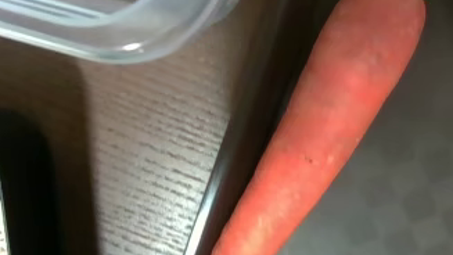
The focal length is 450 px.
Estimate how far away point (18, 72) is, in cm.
17.4
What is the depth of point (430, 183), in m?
0.176
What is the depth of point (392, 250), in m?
0.183
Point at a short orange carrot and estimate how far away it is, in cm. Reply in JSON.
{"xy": [365, 47], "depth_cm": 13.6}
